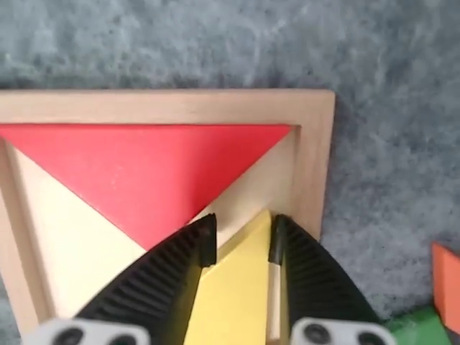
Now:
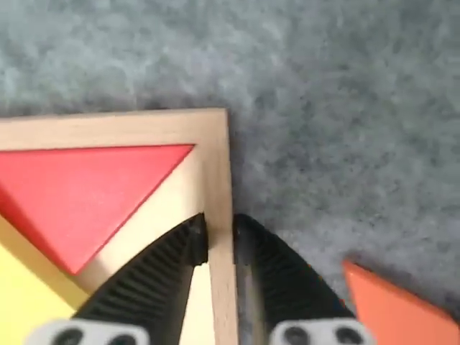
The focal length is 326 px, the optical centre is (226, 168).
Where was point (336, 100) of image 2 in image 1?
out of view
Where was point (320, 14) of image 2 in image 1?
out of view
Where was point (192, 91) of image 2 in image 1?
[319, 58]
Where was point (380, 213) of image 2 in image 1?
out of view
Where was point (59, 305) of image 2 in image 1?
hidden
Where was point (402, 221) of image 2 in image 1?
out of view
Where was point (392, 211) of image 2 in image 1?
out of view
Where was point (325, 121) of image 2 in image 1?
[449, 101]
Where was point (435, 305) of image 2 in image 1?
out of view
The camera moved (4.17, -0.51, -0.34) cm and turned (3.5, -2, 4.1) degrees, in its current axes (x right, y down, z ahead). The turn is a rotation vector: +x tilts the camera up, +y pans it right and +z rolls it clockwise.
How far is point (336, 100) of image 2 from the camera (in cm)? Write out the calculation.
In image 1: out of view, so can't triangulate
Depth ≈ 10.6 cm
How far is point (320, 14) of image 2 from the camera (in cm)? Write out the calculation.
In image 1: out of view, so can't triangulate
Depth ≈ 9.8 cm
